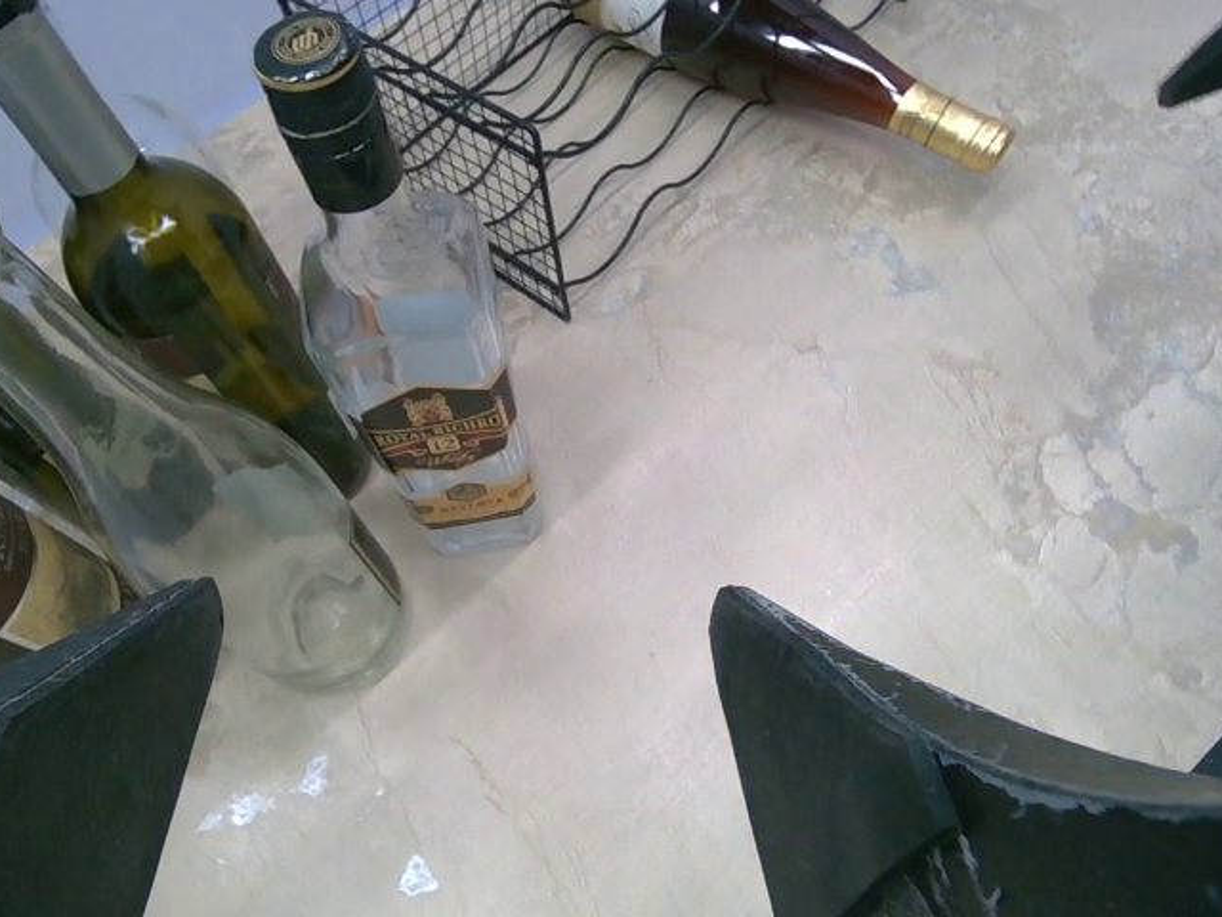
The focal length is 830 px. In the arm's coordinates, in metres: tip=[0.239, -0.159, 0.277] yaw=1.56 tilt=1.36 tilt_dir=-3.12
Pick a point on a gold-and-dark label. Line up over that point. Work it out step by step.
Gold-and-dark label: at (442, 428)
Going straight down, the gripper lands at: (583, 801)
Error right in the image ~ -0.039 m
Error up in the image ~ 0.119 m
Image right, in the arm's axes = (cos(yaw), sin(yaw)) = (cos(1.56), sin(1.56)) = (0.011, 1.000)
Image up, in the arm's axes = (-sin(yaw), cos(yaw)) = (-1.000, 0.011)
Move = error right * image right + error up * image up = -0.039 * (0.011, 1.000) + 0.119 * (-1.000, 0.011) = (-0.119, -0.038) m
Target = tip + move = (0.239, -0.159) + (-0.119, -0.038) = (0.120, -0.197) m
Distance to move = sqrt((-0.119)**2 + (-0.038)**2) = 0.125 m
Lined up before moving (within 0.02 m)? 0.125 >= 0.02, so no
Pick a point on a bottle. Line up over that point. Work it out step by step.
Bottle: at (401, 310)
Going straight down, the gripper lands at: (583, 801)
Error right in the image ~ -0.037 m
Error up in the image ~ 0.123 m
Image right, in the arm's axes = (cos(yaw), sin(yaw)) = (cos(1.56), sin(1.56)) = (0.011, 1.000)
Image up, in the arm's axes = (-sin(yaw), cos(yaw)) = (-1.000, 0.011)
Move = error right * image right + error up * image up = -0.037 * (0.011, 1.000) + 0.123 * (-1.000, 0.011) = (-0.123, -0.036) m
Target = tip + move = (0.239, -0.159) + (-0.123, -0.036) = (0.116, -0.195) m
Distance to move = sqrt((-0.123)**2 + (-0.036)**2) = 0.128 m
Lined up before moving (within 0.02 m)? 0.128 >= 0.02, so no
